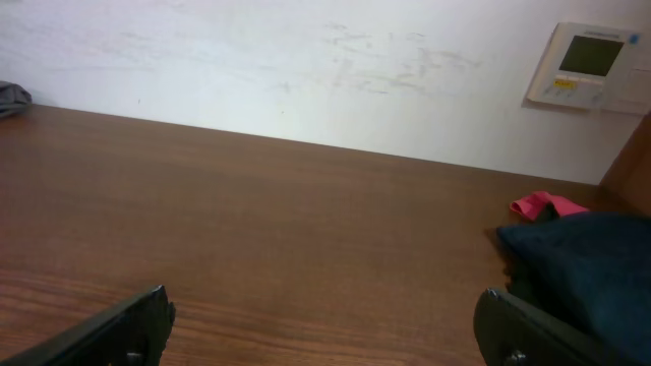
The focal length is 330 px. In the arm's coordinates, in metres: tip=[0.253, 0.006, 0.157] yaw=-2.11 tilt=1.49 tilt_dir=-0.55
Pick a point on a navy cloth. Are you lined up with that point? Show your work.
Navy cloth: pixel (584, 250)
Where the gripper would land if lowered straight down: below the image
Error right in the image: about 0.302 m
Error up in the image: about 0.211 m
Image right, in the arm's axes = (cos(yaw), sin(yaw)) = (cos(-2.11), sin(-2.11)) = (-0.513, -0.858)
Image up, in the arm's axes = (-sin(yaw), cos(yaw)) = (0.858, -0.513)
Move = error right * image right + error up * image up = 0.302 * (-0.513, -0.858) + 0.211 * (0.858, -0.513) = (0.026, -0.367) m
New position = tip + move = (0.253, 0.006) + (0.026, -0.367) = (0.279, -0.361) m
Length of the move = sqrt(0.026^2 + (-0.367)^2) = 0.368 m
Lined up (within 0.02 m)? 0.368 >= 0.02, so no
